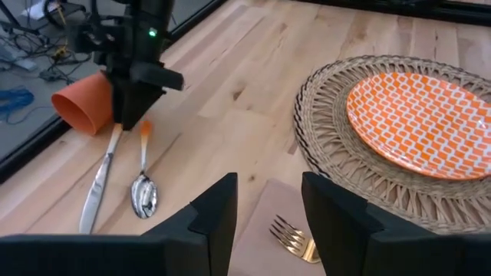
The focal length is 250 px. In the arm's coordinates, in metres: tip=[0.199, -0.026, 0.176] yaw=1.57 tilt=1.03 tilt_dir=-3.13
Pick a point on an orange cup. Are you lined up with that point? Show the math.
Orange cup: pixel (80, 103)
Going straight down, the gripper lands at: (262, 274)
Error right in the picture ≈ -0.256 m
Error up in the picture ≈ 0.210 m
Picture right, in the arm's axes = (cos(yaw), sin(yaw)) = (cos(1.57), sin(1.57)) = (0.001, 1.000)
Picture up, in the arm's axes = (-sin(yaw), cos(yaw)) = (-1.000, 0.001)
Move = error right × picture right + error up × picture up = -0.256 × (0.001, 1.000) + 0.210 × (-1.000, 0.001) = (-0.210, -0.256) m
Goal = tip + move = (0.199, -0.026) + (-0.210, -0.256) = (-0.011, -0.282) m
Length of the move = √((-0.210)² + (-0.256)²) = 0.331 m
Lined up (within 0.02 m)? 0.331 ≥ 0.02, so no
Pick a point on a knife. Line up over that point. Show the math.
Knife: pixel (98, 180)
Going straight down, the gripper lands at: (262, 274)
Error right in the picture ≈ -0.226 m
Error up in the picture ≈ 0.119 m
Picture right, in the arm's axes = (cos(yaw), sin(yaw)) = (cos(1.57), sin(1.57)) = (0.001, 1.000)
Picture up, in the arm's axes = (-sin(yaw), cos(yaw)) = (-1.000, 0.001)
Move = error right × picture right + error up × picture up = -0.226 × (0.001, 1.000) + 0.119 × (-1.000, 0.001) = (-0.119, -0.226) m
Goal = tip + move = (0.199, -0.026) + (-0.119, -0.226) = (0.080, -0.252) m
Length of the move = √((-0.119)² + (-0.226)²) = 0.255 m
Lined up before the move (within 0.02 m)? 0.255 ≥ 0.02, so no
